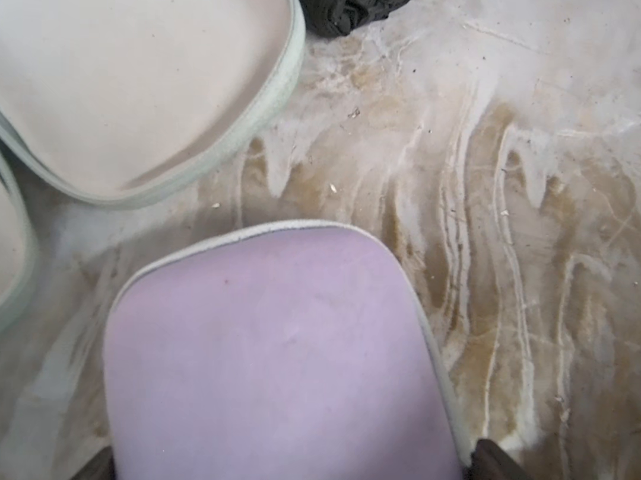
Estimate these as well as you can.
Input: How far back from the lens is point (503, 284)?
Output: About 141 millimetres from the camera.
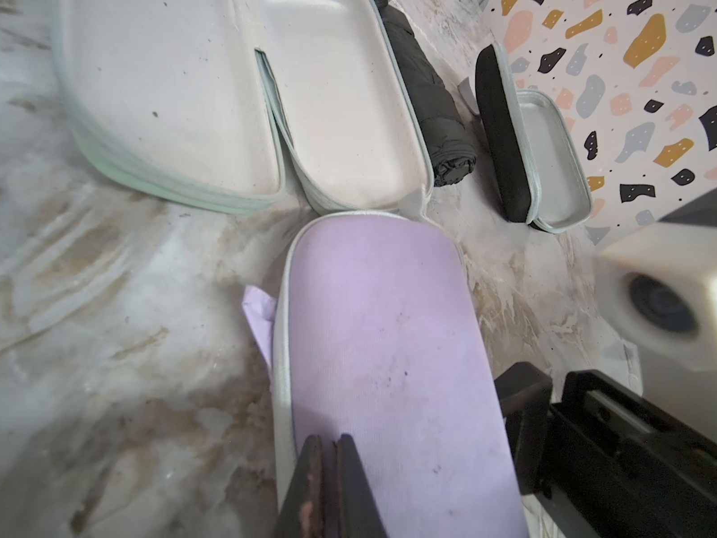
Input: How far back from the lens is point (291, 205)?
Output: About 159 millimetres from the camera.
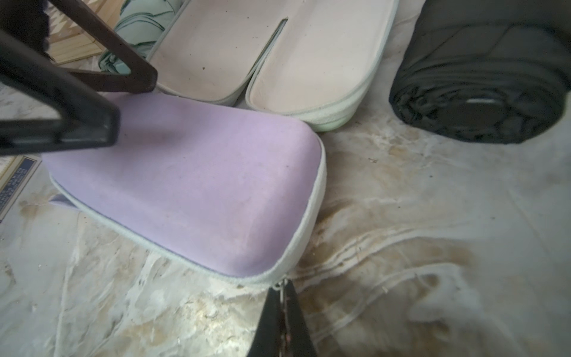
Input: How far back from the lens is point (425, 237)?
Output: About 96 millimetres from the camera.
